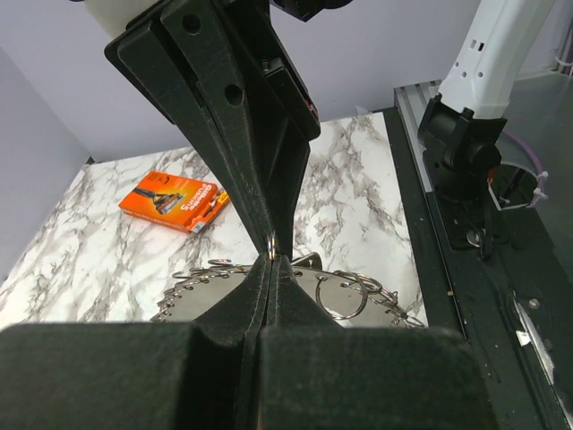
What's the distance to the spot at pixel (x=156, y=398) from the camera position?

3.1 cm from the camera.

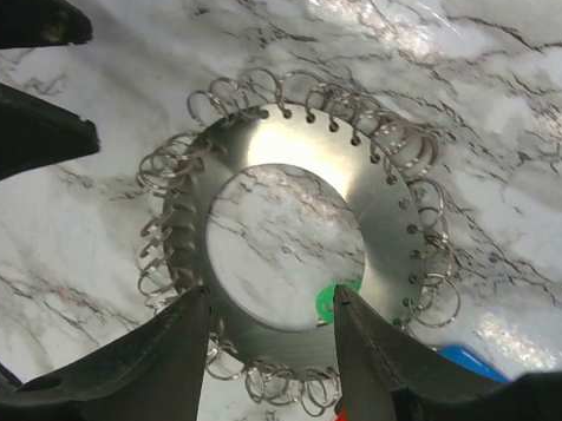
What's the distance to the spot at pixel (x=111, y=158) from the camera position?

26.0 cm from the camera.

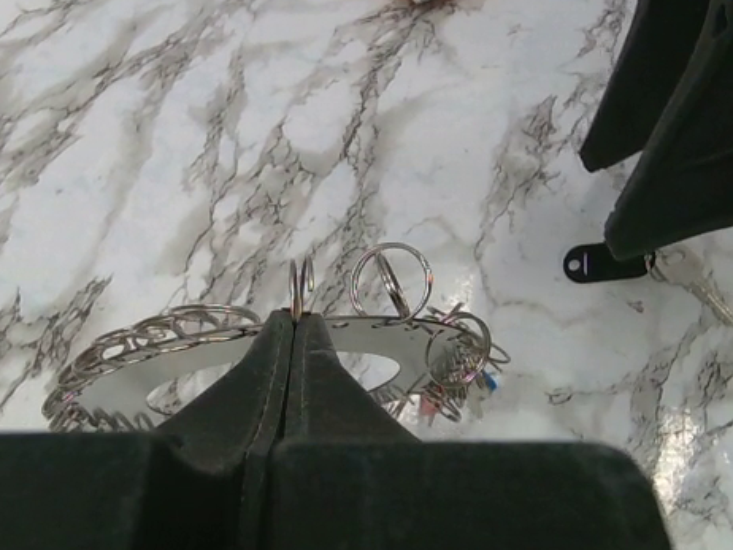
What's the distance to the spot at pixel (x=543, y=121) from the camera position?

40.6 cm from the camera.

